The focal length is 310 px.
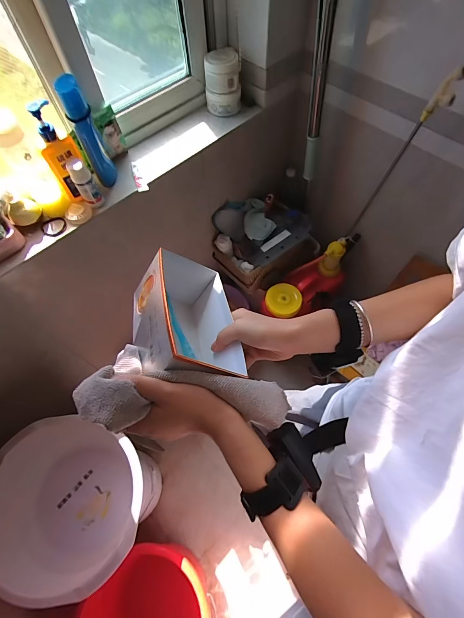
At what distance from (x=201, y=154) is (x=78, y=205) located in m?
0.338

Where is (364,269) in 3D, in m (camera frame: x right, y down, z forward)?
(0.492, -0.145, 1.145)

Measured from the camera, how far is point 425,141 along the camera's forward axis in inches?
28.75

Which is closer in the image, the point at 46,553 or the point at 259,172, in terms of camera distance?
the point at 46,553

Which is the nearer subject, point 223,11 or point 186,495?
point 223,11

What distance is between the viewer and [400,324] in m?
0.357

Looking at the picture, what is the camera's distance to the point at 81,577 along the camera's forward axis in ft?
2.588

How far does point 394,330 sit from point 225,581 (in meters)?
1.182

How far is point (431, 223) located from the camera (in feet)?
3.196

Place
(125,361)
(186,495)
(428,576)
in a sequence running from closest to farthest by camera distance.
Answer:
(428,576) → (125,361) → (186,495)

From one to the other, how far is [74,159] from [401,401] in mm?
713

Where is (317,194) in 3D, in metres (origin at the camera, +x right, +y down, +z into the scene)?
(0.298, -0.402, 1.082)

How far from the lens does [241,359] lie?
0.373 m

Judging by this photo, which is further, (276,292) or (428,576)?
(276,292)

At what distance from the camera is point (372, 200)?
964 millimetres

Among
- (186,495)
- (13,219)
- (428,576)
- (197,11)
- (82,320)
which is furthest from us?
(186,495)

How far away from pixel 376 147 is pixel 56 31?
2.527ft

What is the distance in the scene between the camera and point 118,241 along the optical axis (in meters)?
0.929

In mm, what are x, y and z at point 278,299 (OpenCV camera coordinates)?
(161, -33, 1058)

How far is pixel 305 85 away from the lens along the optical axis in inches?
34.43

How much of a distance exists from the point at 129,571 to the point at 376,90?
5.876 ft

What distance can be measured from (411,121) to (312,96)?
25.6 centimetres

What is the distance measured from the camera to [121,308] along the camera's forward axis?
105.2cm
